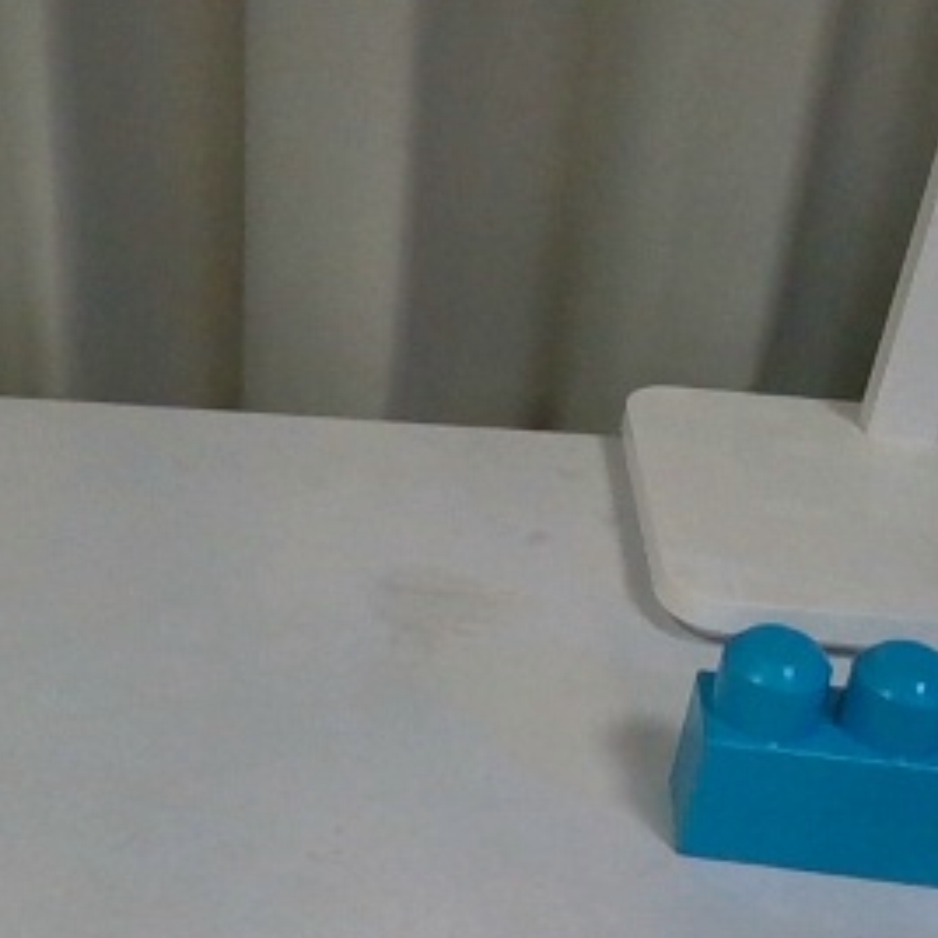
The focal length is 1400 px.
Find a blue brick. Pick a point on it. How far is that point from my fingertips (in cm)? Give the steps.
Where the fingertips would meet: pixel (496, 896), depth ≈ 10.2 cm
Blue brick: pixel (883, 778), depth ≈ 34.2 cm
Ahead = object depth - fingertip depth = 34.2 - 10.2 = 24.0 cm
Right of the fingertips ≈ 11.9 cm
Down from the fingertips ≈ 1.5 cm
Straight-line distance = √(ahead² + right² + down²) = √(24.0² + 11.9² + 1.5²) = 26.8 cm
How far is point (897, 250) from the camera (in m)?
0.60
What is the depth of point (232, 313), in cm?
65.1
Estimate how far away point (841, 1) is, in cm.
53.4
